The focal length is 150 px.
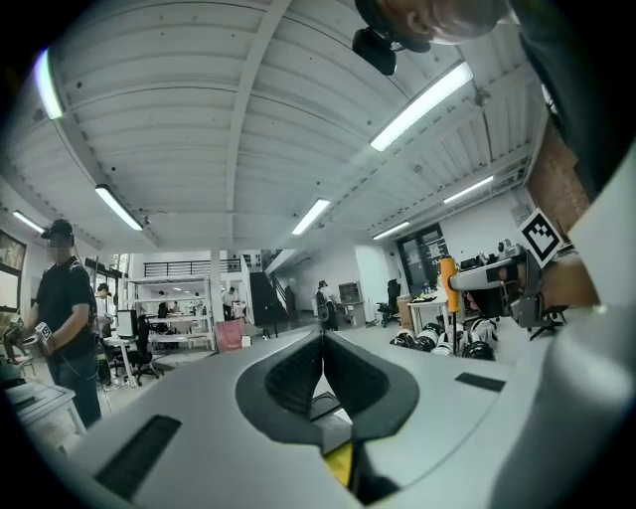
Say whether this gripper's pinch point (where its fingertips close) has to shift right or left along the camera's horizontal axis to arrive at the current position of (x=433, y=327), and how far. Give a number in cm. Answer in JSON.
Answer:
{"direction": "right", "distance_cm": 172.6}

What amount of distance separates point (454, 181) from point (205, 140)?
4.74 metres

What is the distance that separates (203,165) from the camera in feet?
4.99

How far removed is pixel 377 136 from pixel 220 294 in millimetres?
4283

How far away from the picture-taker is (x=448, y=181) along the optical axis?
2.70m

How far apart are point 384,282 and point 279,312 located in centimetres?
411.7

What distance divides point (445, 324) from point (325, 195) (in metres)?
2.98

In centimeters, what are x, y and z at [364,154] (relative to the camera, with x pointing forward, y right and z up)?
(192.7, 61.6, 149.6)

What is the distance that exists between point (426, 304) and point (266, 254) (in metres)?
6.71

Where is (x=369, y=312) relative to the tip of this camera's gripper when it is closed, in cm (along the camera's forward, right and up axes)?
(420.4, 141.6, -164.5)

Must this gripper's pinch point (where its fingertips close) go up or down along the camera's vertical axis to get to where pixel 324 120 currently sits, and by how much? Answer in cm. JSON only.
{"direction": "up", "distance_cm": 158.5}

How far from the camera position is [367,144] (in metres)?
1.75

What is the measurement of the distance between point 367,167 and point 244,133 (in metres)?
1.82

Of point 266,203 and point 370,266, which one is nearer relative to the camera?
point 266,203

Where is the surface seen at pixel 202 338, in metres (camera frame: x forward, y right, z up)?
(2.448, -2.508, -1.719)

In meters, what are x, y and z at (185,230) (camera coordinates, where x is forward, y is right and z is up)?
(2.861, -3.260, 0.633)

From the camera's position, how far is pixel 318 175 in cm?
224.9

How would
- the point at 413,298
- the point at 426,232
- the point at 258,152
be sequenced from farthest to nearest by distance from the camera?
the point at 426,232, the point at 413,298, the point at 258,152

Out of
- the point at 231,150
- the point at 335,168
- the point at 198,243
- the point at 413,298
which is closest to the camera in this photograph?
the point at 231,150

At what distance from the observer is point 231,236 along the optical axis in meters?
3.24

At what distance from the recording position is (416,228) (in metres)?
4.98

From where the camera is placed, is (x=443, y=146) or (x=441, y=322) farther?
(x=441, y=322)

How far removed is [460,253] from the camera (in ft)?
13.56

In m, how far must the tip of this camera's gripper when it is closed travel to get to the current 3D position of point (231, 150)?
1.94

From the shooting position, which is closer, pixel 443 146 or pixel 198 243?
pixel 443 146

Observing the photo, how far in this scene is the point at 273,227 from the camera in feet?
12.29

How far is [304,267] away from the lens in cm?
635.8
